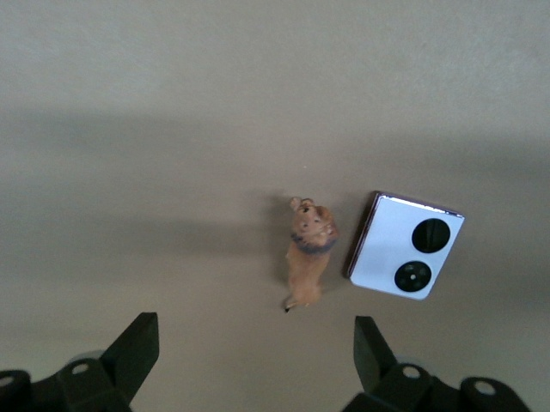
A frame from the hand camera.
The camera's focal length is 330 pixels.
Q: teleop check: sideways distance from claw to the lion statue at (308, 251)?
Options: right 3.0 centimeters | left 3.0 centimeters
A: right 3.0 centimeters
Q: In gripper-forward terms, how far away is the lion statue at (308, 251) from the tips?
Options: 5.3 centimeters | 2.7 centimeters
A: 5.3 centimeters
Q: What is the vertical displacement of the lion statue at (308, 251) from the gripper axis in the gripper's frame?
Options: up 3.1 centimeters | down 3.1 centimeters
A: up 3.1 centimeters
